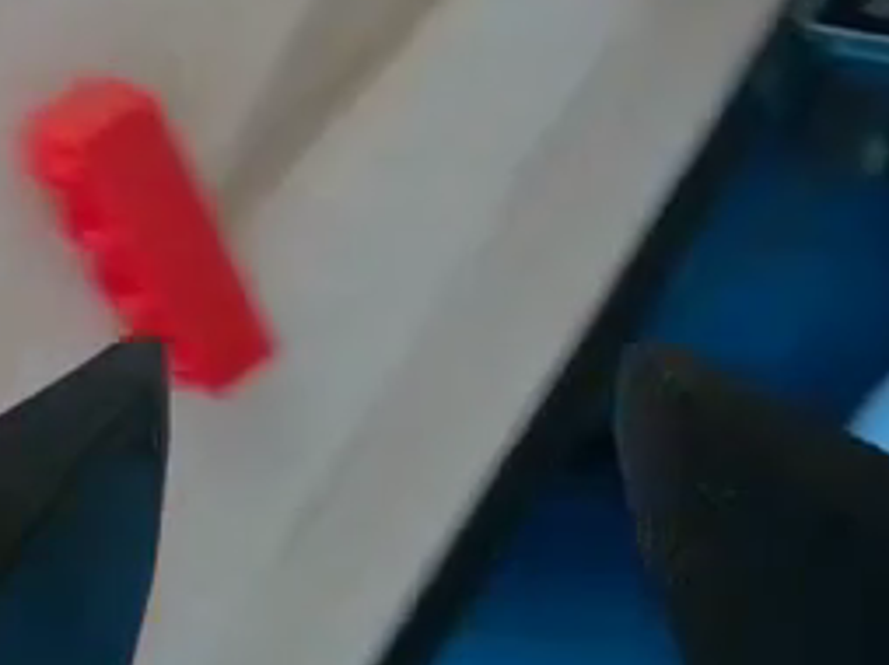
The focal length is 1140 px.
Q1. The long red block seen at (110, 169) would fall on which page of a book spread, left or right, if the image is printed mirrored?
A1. right

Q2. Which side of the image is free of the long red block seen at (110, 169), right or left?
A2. right

